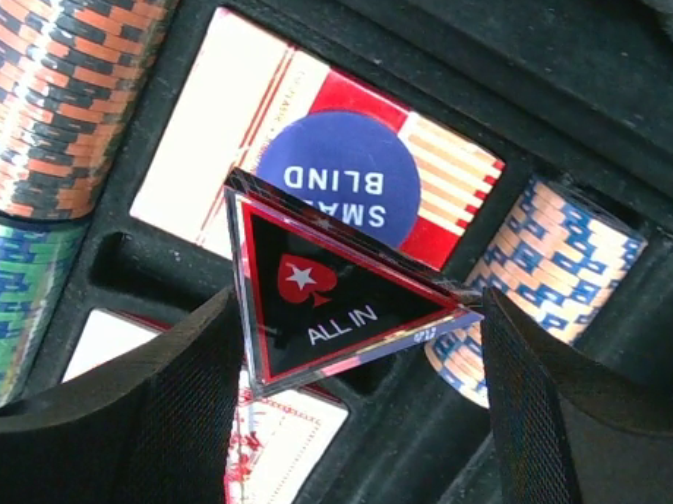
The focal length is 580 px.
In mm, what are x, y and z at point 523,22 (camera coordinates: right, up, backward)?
(39, 49, -116)

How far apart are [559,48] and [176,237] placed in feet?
0.39

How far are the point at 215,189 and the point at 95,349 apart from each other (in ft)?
0.23

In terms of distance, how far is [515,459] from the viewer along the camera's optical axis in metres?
0.10

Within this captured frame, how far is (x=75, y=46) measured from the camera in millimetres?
136

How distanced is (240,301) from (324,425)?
0.268 feet

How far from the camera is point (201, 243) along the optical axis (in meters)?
0.17

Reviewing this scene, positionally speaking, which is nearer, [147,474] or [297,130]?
[147,474]

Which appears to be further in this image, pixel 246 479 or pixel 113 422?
pixel 246 479

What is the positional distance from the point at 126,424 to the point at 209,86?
102mm

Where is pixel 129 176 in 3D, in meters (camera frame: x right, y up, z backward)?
(-0.059, 0.022, -0.169)

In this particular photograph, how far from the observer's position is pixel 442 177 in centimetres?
16.5

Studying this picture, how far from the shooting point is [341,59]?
15.5cm

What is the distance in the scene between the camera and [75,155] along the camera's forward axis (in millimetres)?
152

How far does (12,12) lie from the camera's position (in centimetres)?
13.3

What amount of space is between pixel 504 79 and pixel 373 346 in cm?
7.4

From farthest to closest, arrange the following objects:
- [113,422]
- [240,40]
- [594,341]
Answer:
[594,341]
[240,40]
[113,422]

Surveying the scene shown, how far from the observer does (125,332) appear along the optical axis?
190 mm

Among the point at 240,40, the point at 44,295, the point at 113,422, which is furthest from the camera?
the point at 44,295

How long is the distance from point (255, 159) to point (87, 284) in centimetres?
6.7

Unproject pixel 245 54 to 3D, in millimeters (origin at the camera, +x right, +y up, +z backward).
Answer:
(-24, 52, -153)

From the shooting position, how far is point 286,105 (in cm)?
15.7
